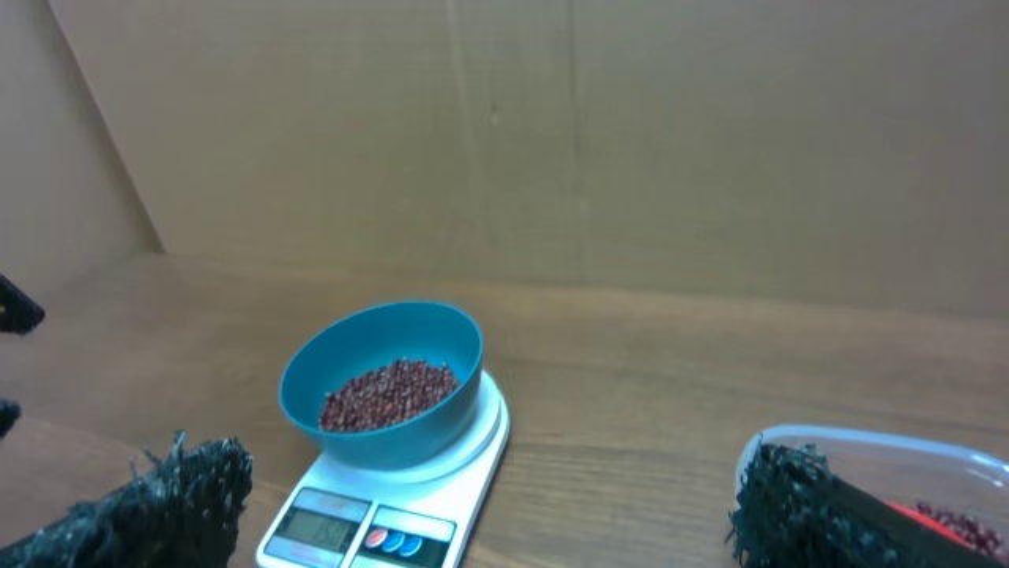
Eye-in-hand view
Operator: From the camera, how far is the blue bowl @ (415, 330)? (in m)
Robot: Estimated at 0.50 metres.
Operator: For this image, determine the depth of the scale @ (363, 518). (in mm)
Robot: The camera is 386 millimetres from the scale @ (363, 518).
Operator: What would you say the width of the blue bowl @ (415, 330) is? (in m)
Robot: Looks like 0.16 metres.
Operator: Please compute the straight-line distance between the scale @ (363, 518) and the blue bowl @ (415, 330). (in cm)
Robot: ~18 centimetres
